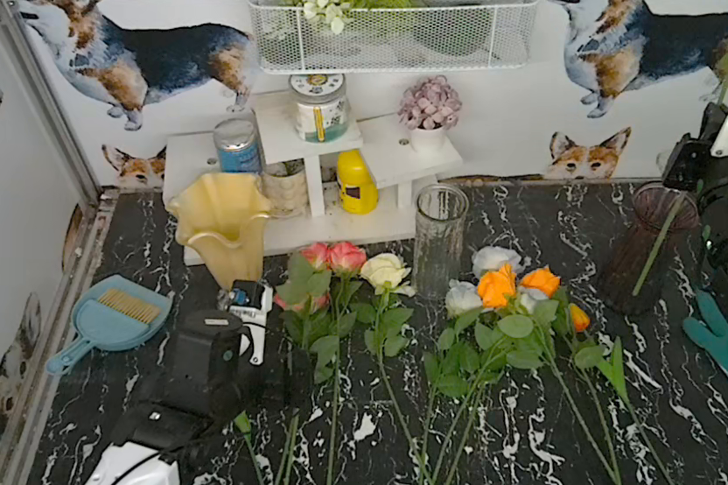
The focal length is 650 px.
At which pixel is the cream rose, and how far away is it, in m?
(385, 276), 1.059 m
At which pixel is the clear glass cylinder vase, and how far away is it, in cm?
(440, 218), 94.1 cm
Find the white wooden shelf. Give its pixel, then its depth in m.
(360, 186), 1.112 m
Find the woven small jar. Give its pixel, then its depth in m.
(285, 183), 1.137 m
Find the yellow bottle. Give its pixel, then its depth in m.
(360, 191), 1.122 m
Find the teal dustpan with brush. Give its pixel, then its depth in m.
(114, 312), 1.052 m
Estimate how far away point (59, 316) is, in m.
1.12
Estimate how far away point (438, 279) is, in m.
1.04
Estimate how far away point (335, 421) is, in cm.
93.9
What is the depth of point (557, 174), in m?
1.28
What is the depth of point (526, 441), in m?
0.92
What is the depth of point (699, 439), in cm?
91.9
